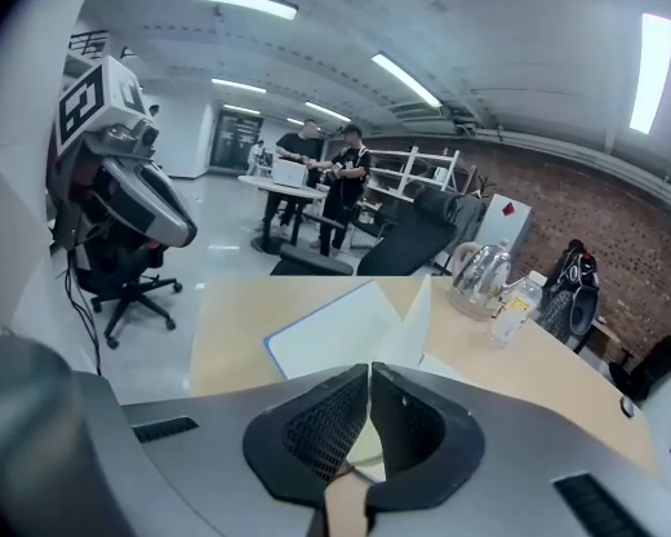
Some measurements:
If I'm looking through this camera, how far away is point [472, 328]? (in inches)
approximately 15.9 inches

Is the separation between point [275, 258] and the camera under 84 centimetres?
no

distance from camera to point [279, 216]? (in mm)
approximately 3010 millimetres

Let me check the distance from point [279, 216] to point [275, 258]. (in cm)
approximately 120.1 centimetres

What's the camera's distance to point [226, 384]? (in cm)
approximately 19.7 centimetres

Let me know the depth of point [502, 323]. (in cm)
approximately 33.2 centimetres

